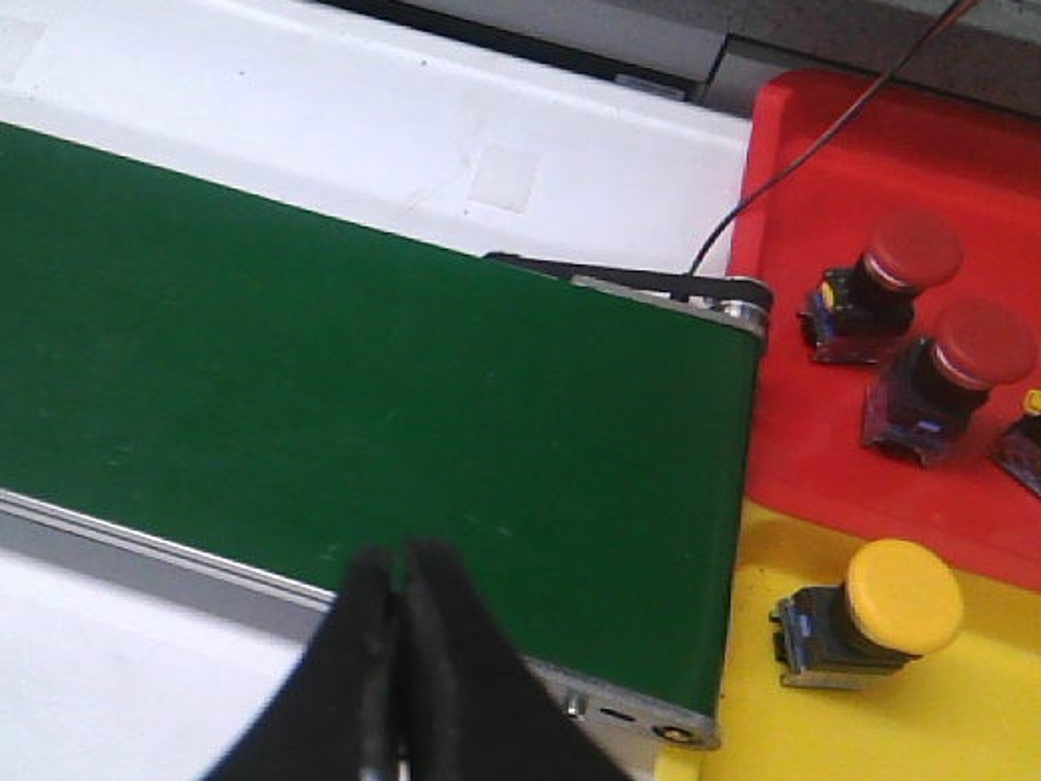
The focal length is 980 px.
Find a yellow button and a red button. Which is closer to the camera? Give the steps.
Yellow button: at (901, 591), depth ≈ 32.3 cm
Red button: at (913, 247), depth ≈ 39.8 cm
Compare the depths: 32.3 < 39.8
Answer: yellow button
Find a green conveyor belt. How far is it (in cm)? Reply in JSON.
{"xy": [225, 371], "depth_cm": 35.7}
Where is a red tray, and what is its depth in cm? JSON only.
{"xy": [957, 161], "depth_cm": 51.3}
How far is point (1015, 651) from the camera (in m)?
0.390
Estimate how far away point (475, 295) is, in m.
0.379
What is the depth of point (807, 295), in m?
0.476
